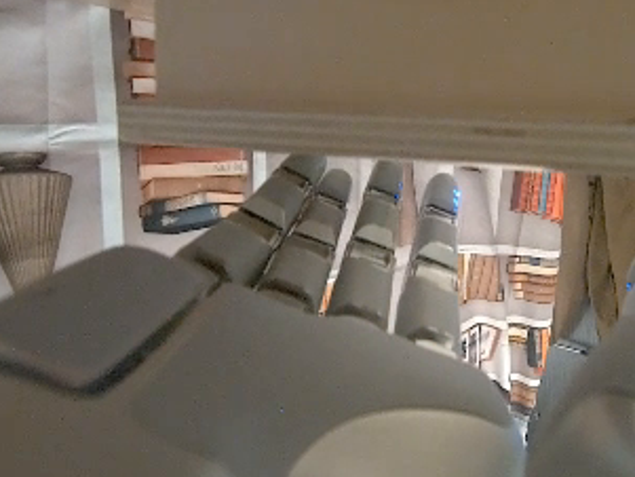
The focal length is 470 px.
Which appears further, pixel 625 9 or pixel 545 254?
pixel 545 254

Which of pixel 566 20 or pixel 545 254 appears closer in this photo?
pixel 566 20

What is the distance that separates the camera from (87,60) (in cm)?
51.3

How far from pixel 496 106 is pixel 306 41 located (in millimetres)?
42

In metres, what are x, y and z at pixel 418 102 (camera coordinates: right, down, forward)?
(0.020, -0.025, 0.090)

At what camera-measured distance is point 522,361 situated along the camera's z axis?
1.21 metres

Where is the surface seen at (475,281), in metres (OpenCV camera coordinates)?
(0.379, 0.095, 1.072)

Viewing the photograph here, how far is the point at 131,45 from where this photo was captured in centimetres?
53.4

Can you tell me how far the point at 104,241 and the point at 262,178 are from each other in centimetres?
19.7

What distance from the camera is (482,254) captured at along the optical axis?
1.07m

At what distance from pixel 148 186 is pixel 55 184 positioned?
0.09m

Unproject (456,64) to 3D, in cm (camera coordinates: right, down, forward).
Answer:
(2.7, -3.1, 8.6)

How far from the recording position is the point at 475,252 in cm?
105.6

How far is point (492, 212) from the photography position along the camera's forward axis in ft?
3.53

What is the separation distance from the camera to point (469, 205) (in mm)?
1023

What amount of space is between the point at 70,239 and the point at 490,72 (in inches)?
21.20

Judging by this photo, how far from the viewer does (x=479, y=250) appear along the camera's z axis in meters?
1.06

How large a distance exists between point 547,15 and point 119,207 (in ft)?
1.78

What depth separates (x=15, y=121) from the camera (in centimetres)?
49.2

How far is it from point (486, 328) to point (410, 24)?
1133 mm
